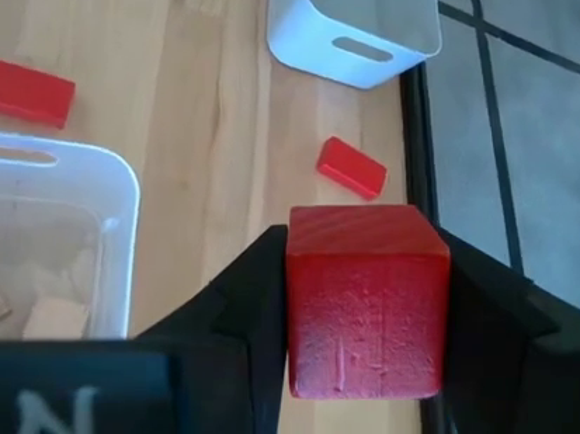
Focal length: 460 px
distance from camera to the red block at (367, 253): 8.5 cm
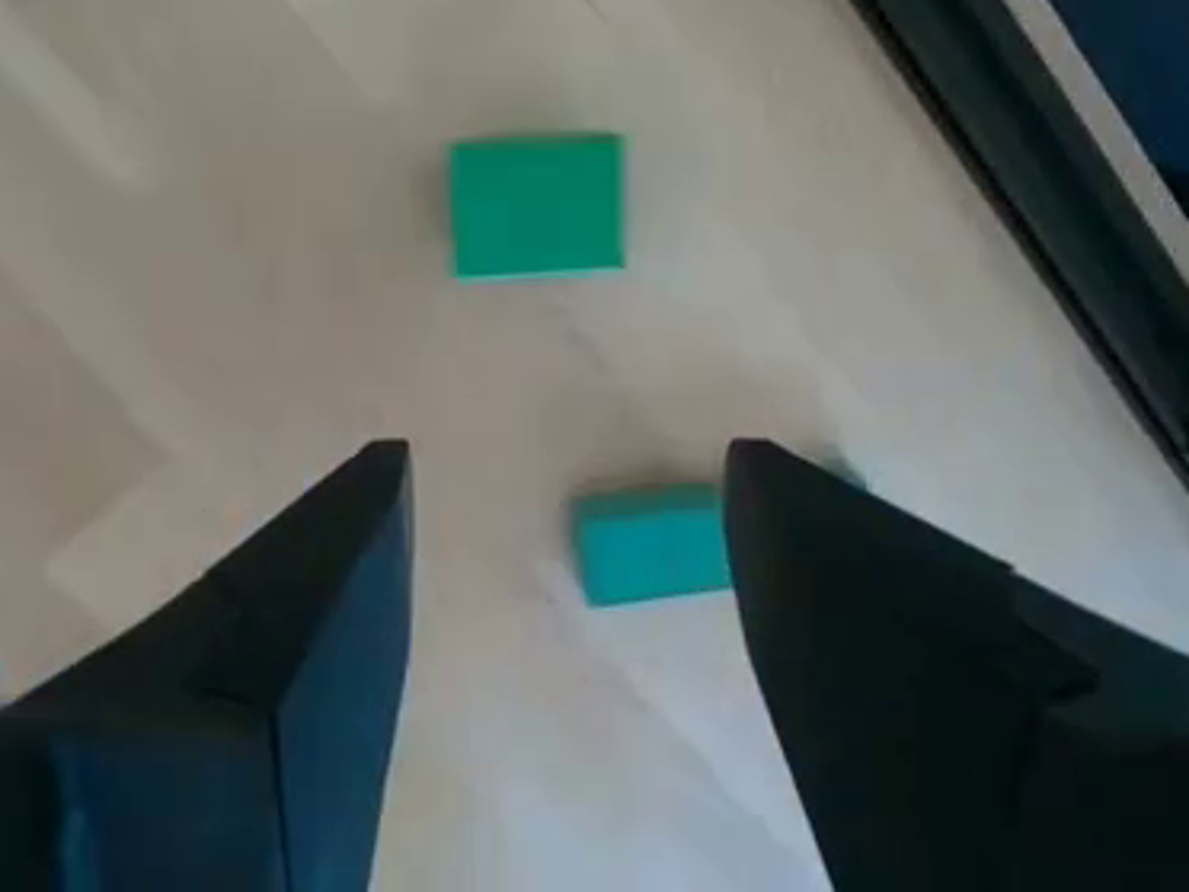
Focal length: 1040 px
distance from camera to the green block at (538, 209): 23.1 cm
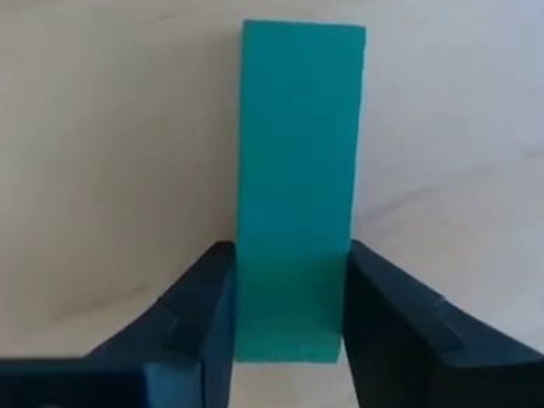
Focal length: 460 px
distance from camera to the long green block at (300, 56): 8.5 cm
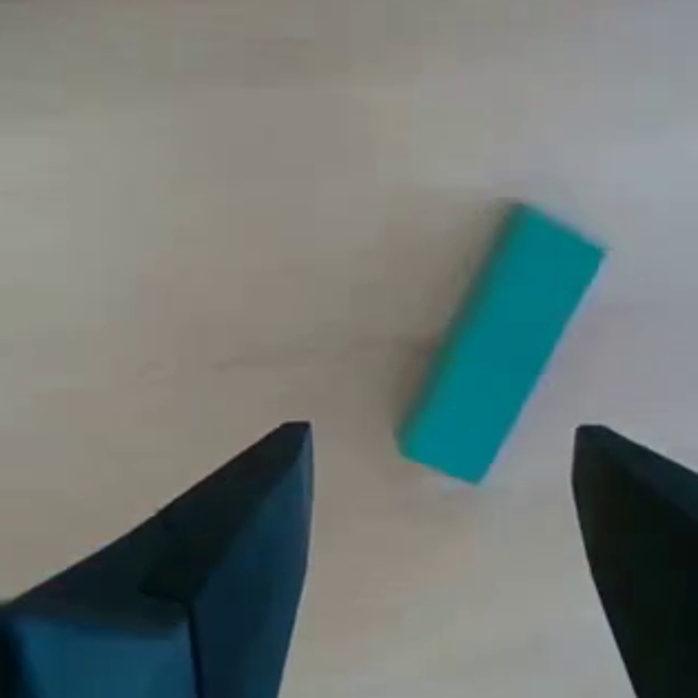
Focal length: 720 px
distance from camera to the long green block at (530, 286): 18.8 cm
